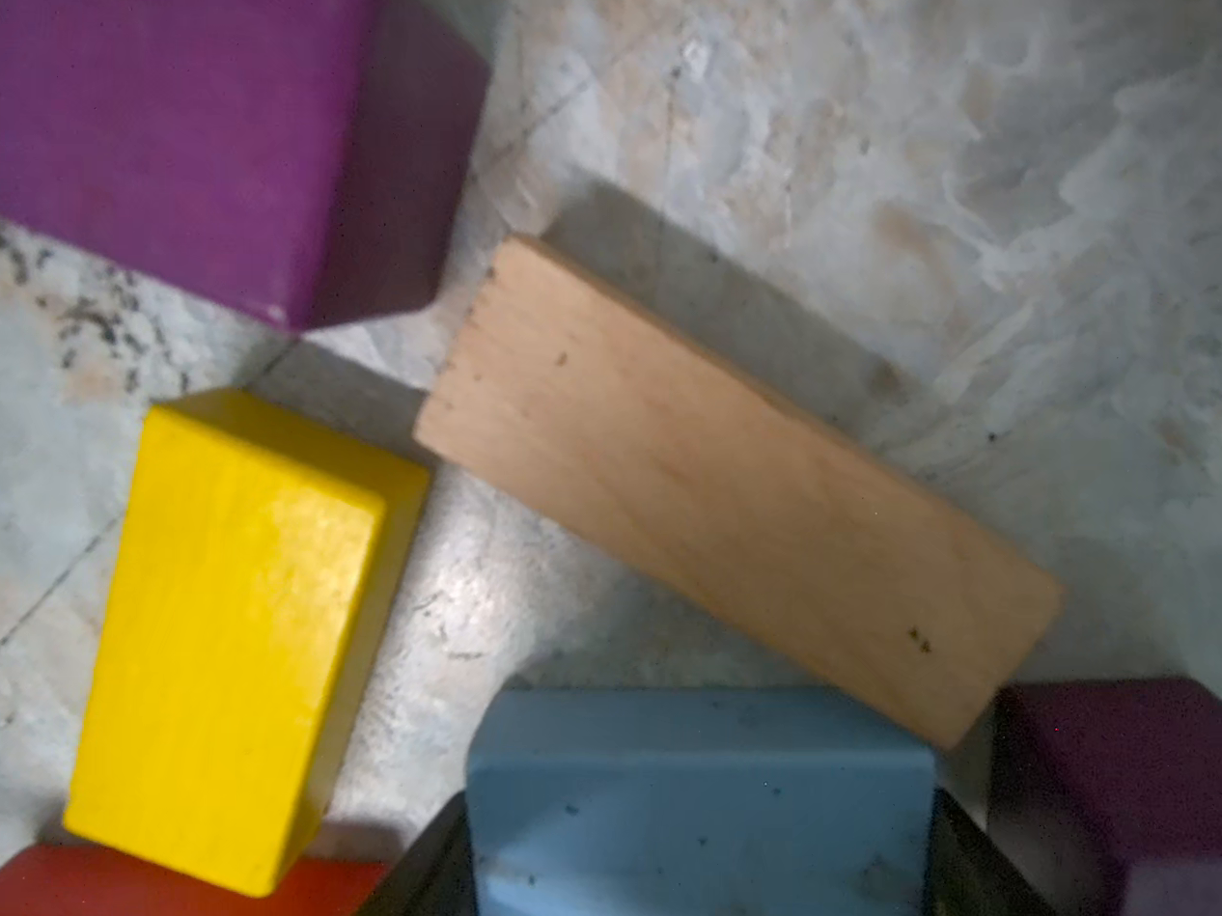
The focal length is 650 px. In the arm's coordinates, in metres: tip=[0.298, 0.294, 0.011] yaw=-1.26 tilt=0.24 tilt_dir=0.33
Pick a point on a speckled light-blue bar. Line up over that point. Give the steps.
Speckled light-blue bar: pixel (697, 776)
Where the gripper would land: (688, 826)
Error right in the image ~ 0.002 m
Error up in the image ~ 0.015 m
Image right, in the arm's axes = (cos(yaw), sin(yaw)) = (cos(-1.26), sin(-1.26)) = (0.306, -0.952)
Image up, in the arm's axes = (-sin(yaw), cos(yaw)) = (0.952, 0.306)
Move = error right * image right + error up * image up = 0.002 * (0.306, -0.952) + 0.015 * (0.952, 0.306) = (0.015, 0.003) m
Goal = tip + move = (0.298, 0.294) + (0.015, 0.003) = (0.313, 0.297) m
Length of the move = sqrt(0.015**2 + 0.003**2) = 0.015 m
Lined up before the move (within 0.02 m)? 0.015 < 0.02, so yes
